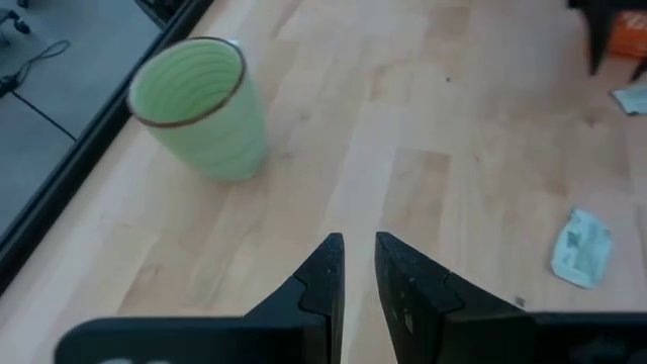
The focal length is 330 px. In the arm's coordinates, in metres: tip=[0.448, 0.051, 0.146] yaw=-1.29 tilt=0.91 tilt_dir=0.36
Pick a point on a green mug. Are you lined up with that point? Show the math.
Green mug: pixel (194, 104)
Where the gripper would land if it went straight down: (360, 319)
Error right in the picture ≈ -0.135 m
Error up in the picture ≈ 0.168 m
Picture right, in the arm's axes = (cos(yaw), sin(yaw)) = (cos(-1.29), sin(-1.29)) = (0.277, -0.961)
Picture up, in the arm's axes = (-sin(yaw), cos(yaw)) = (0.961, 0.277)
Move = error right * picture right + error up * picture up = -0.135 * (0.277, -0.961) + 0.168 * (0.961, 0.277) = (0.124, 0.176) m
New position = tip + move = (0.448, 0.051) + (0.124, 0.176) = (0.572, 0.227) m
Distance to move = sqrt(0.124^2 + 0.176^2) = 0.215 m
Lined up (within 0.02 m)? 0.215 >= 0.02, so no
